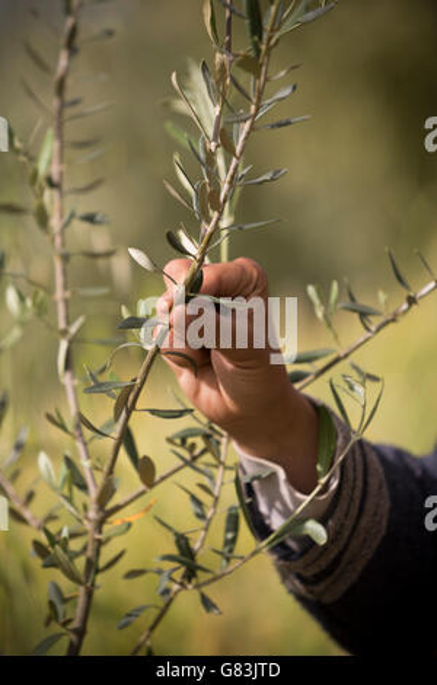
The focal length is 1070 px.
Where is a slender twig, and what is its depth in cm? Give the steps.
Position in the image: (194, 547)
Endpoints: (133, 655), (226, 436)
Size in pixels = √((226 - 133)² + (655 - 436)²) = 238 px
Real size ≈ 17.4 cm
Distance = focal length · real size / size in pixels = 1070 · 17.4 / 238 = 78.2 cm
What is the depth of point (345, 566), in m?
0.890
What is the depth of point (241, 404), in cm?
75.0
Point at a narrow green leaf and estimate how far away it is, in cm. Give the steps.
Position in the image: (325, 442)
Endpoints: (324, 477), (325, 407)
Size in pixels = √((325 - 324)² + (477 - 407)²) = 70 px
Real size ≈ 4.9 cm
Distance = focal length · real size / size in pixels = 1070 · 4.9 / 70 = 74.9 cm
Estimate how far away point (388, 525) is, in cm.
94.4
